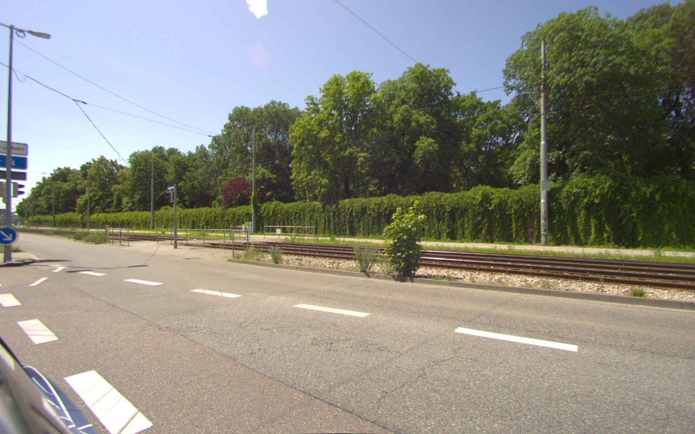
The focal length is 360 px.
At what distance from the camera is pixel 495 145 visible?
48.6 meters

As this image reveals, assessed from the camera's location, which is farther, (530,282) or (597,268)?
(597,268)

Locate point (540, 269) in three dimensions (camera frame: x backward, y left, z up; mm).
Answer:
(-11230, -6176, -1637)

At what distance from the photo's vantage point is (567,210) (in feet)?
60.6

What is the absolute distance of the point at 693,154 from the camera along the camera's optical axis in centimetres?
1991

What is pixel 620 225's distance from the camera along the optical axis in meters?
17.1

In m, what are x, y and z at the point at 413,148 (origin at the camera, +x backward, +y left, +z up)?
(-31.79, -6.28, 5.78)

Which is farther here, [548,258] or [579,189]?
[579,189]

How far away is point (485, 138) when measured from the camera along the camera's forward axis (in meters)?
41.1

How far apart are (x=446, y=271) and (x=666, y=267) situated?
746 cm

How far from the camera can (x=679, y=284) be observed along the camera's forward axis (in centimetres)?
804

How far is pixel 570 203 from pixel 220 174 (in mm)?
46704

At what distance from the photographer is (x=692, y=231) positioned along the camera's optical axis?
15517 mm

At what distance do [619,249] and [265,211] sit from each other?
2751cm

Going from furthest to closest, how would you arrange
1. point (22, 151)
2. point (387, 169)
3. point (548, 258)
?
1. point (387, 169)
2. point (22, 151)
3. point (548, 258)

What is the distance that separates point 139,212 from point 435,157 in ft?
181

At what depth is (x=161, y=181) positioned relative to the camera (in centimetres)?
6392

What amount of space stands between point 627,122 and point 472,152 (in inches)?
874

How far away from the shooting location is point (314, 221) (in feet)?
100

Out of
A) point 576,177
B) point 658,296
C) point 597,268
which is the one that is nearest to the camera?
point 658,296

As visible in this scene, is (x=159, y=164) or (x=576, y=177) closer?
(x=576, y=177)

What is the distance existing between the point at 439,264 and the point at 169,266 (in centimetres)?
915

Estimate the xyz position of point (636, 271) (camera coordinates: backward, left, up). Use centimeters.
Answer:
(-1078, -877, -162)
